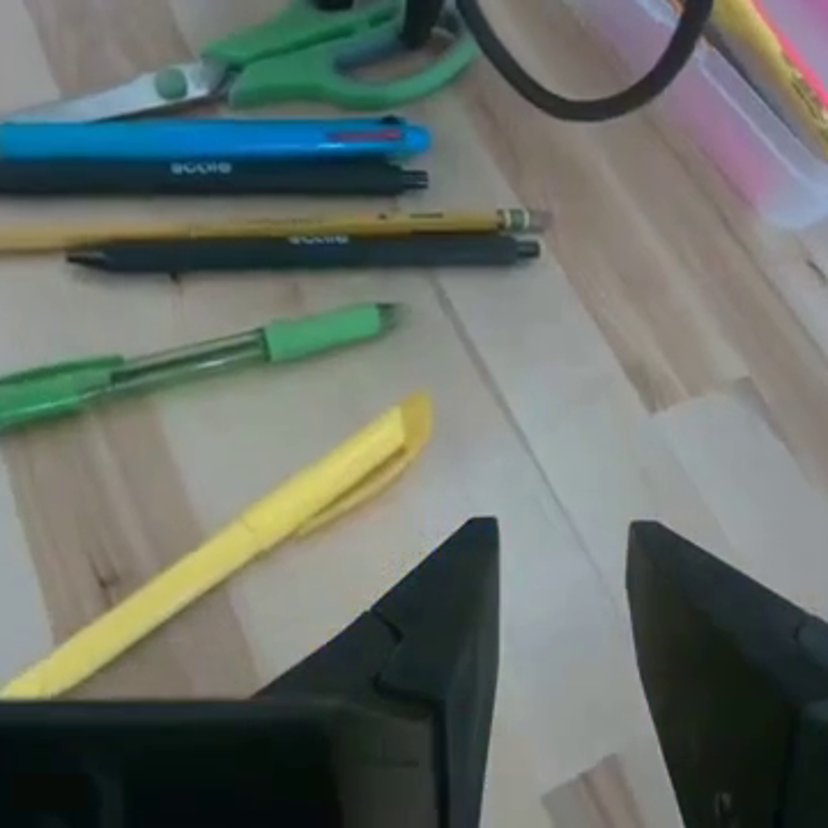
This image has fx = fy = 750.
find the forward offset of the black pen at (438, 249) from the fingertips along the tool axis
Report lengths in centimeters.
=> 15.2 centimeters
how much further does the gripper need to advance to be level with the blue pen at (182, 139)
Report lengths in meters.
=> 0.158 meters
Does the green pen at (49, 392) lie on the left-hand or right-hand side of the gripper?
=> left
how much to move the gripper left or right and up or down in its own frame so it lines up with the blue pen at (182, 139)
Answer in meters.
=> 0.110 meters left; 0.057 meters up
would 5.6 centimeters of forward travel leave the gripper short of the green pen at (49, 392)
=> yes
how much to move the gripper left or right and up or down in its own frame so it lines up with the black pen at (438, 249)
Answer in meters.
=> 0.029 meters left; 0.023 meters up
